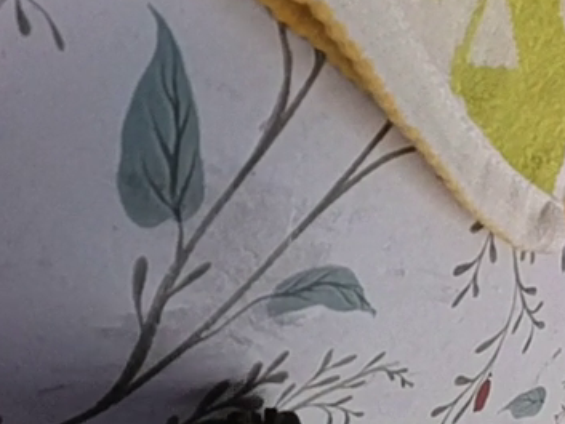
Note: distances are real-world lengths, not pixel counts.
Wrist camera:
Distance between the point at (x=368, y=344) and the point at (x=503, y=108) please
about 5.9 cm
Measure the point at (x=44, y=396) to the point at (x=420, y=183), straight line.
about 8.2 cm
Now find how far the point at (x=108, y=152) is from the point at (x=95, y=95).
about 0.9 cm
I'm trying to figure out how much farther back the point at (x=368, y=344) is than the point at (x=95, y=95). Any idea?
about 4.1 cm
Estimate depth: the point at (x=420, y=183).
about 11.2 cm
